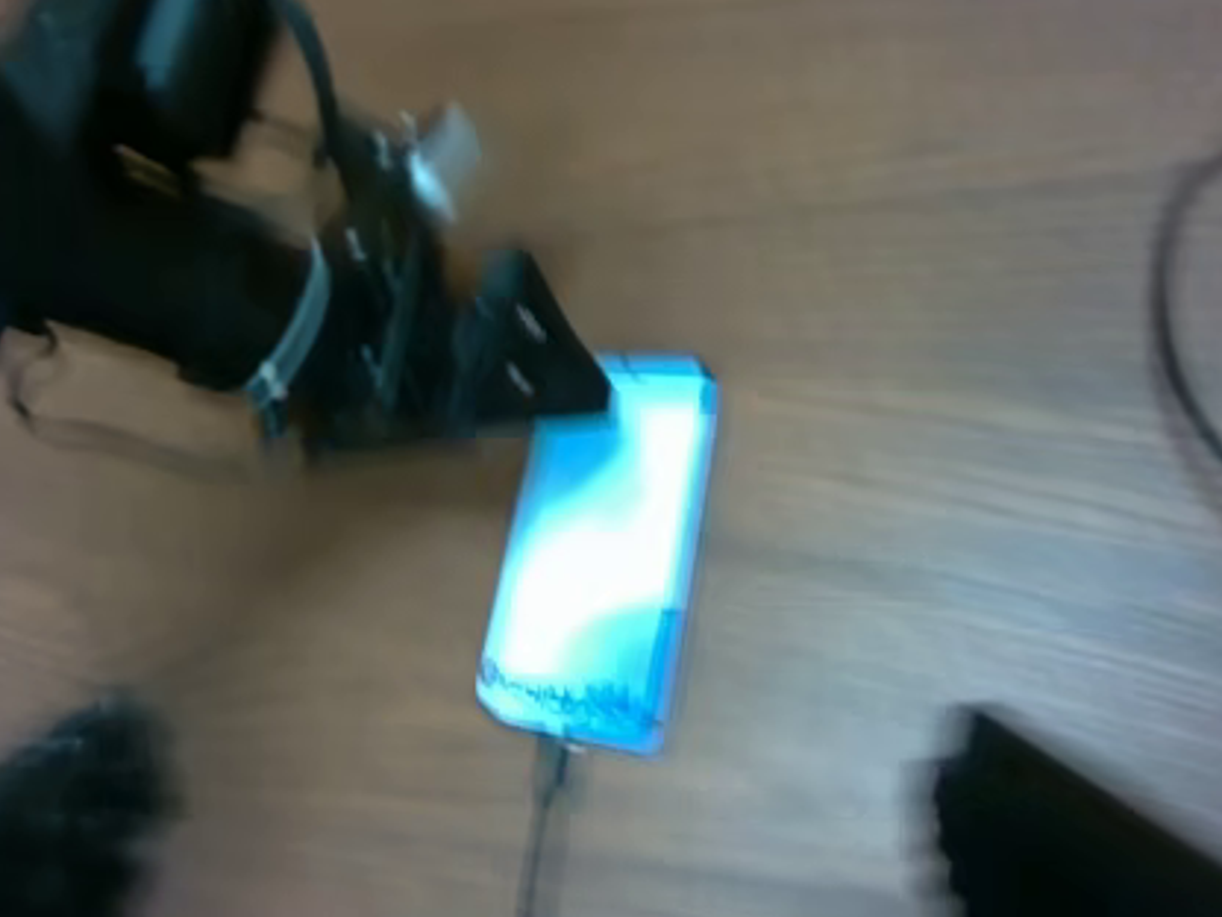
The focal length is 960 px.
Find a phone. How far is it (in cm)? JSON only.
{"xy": [580, 656], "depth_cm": 38.0}
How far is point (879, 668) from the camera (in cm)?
34.7
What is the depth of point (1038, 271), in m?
0.38
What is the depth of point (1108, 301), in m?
0.37
